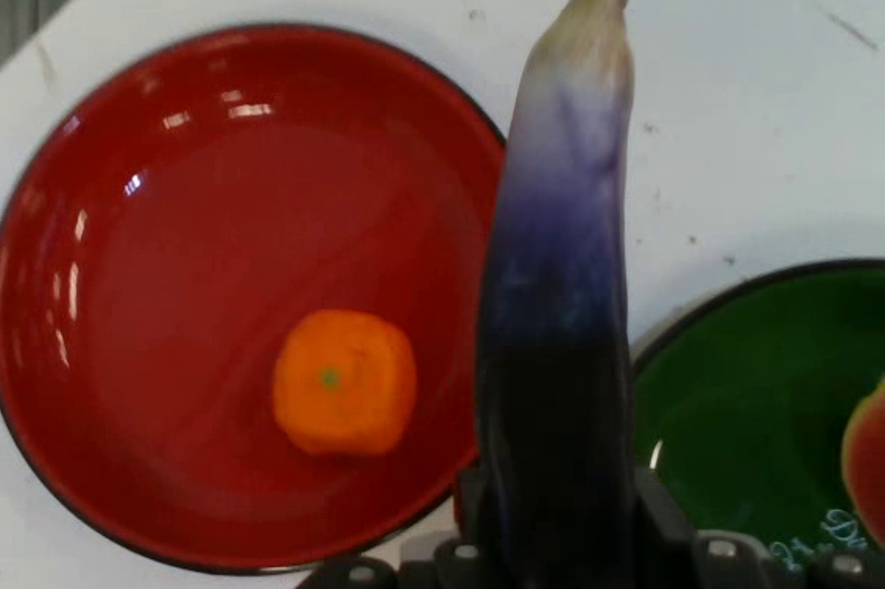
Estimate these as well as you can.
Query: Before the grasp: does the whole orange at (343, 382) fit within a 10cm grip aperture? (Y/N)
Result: Y.
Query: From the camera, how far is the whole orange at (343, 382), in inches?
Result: 14.7in.
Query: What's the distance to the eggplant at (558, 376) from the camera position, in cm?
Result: 15.0cm.
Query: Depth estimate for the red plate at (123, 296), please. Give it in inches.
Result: 17.4in.
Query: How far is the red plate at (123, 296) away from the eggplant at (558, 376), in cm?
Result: 33.1cm.
